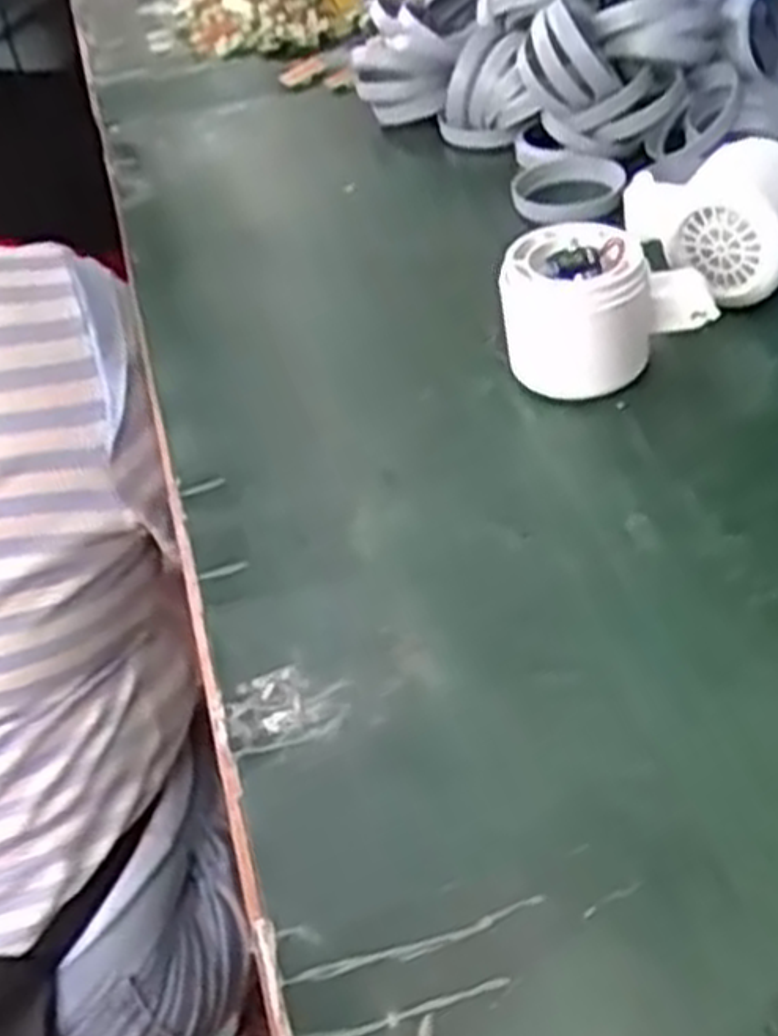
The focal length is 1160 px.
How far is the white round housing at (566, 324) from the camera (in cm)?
48.5
